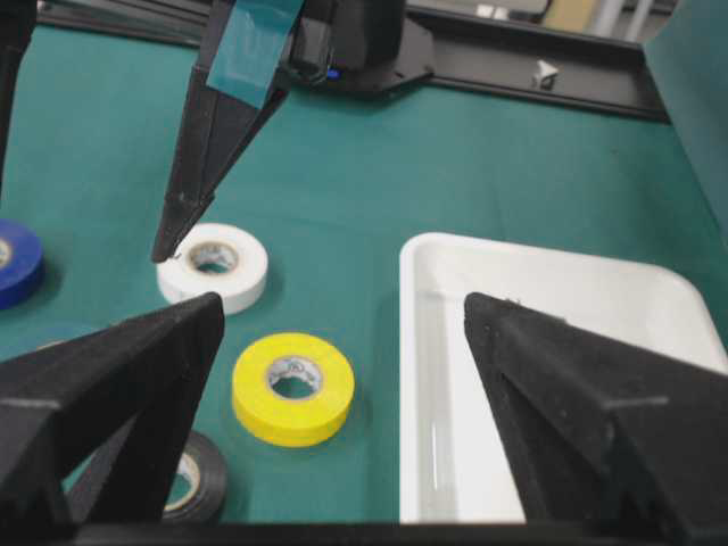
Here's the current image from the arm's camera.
From the camera, how far is the spot at (258, 506)? A rough figure will do.
The range from the camera to the spot at (258, 506) is 41 cm.
what is distance of the black frame rail at (512, 63) to the camera
A rough figure will do.
From the look of it, the black frame rail at (512, 63) is 84 cm from the camera.
What's the depth to the case at (466, 427)? A rough figure will do.
The camera sees the case at (466, 427) at a depth of 47 cm.
For the yellow tape at (294, 383) and the spot at (174, 455), which is farther from the camera?
Between the yellow tape at (294, 383) and the spot at (174, 455), the object deeper in the scene is the yellow tape at (294, 383).
Which is the closer of the two, the spot at (534, 528) or the spot at (283, 250)?
Measured from the camera, the closer of the spot at (534, 528) and the spot at (283, 250) is the spot at (534, 528).
quick check: the spot at (635, 419) or the spot at (421, 448) closer to cam?
Measured from the camera, the closer of the spot at (635, 419) and the spot at (421, 448) is the spot at (635, 419).
The spot at (636, 433) closer than 4 cm to the lens? True or false?
false
How distant is the case at (466, 427) from the yellow tape at (294, 383)? A rough figure will do.
Going straight from the yellow tape at (294, 383) to the case at (466, 427) covers 11 cm.
